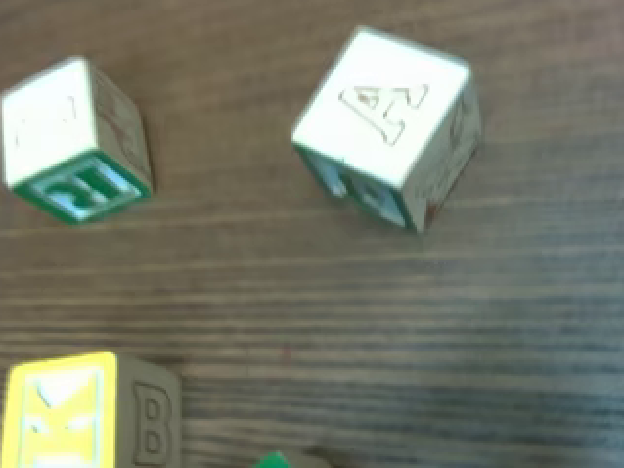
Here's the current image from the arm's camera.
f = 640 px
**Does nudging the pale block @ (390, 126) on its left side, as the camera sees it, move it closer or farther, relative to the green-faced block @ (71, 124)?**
farther

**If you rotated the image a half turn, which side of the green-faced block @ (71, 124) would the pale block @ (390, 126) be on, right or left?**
left

